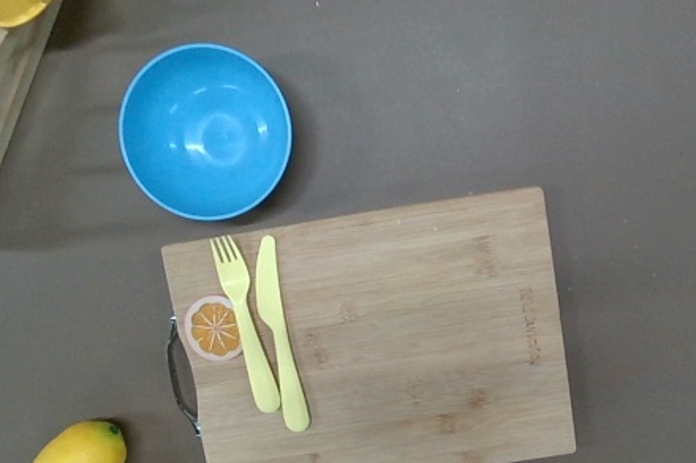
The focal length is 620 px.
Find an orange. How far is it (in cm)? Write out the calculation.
Pixel: (211, 324)
Edges: (204, 298), (218, 360)
Apparent size = sqrt((218 - 204)**2 + (360 - 298)**2) = 64 px
Real size ~ 5.5 cm
Depth = focal length * real size / apparent size = 620 * 5.5 / 64 = 53.3 cm
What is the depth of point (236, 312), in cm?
52.1
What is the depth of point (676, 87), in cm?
51.0
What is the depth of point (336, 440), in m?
0.540
